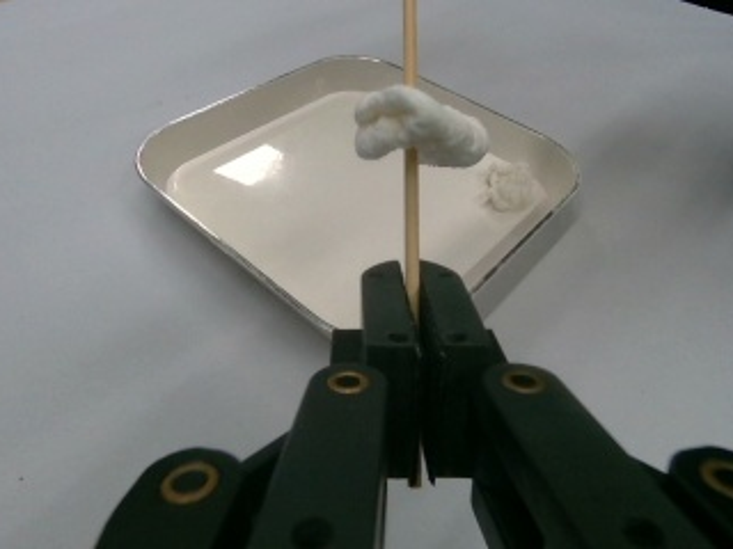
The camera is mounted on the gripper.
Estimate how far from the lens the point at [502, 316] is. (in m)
Measured from the camera, the point at [502, 316] is 0.181 meters away.
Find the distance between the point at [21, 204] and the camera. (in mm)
The estimated depth of the point at [21, 204] from the camera is 198 millimeters.
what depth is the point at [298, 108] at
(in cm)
Relative to the camera, the point at [298, 108] sits at a depth of 25.9 centimeters.
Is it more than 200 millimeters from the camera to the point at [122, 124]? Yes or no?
Yes
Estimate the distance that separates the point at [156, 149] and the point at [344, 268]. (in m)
A straight line from the point at [156, 149] to the point at [344, 268] would be 0.097 meters long.
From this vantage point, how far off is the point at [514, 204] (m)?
The camera is separated from the point at [514, 204] by 0.215 meters.
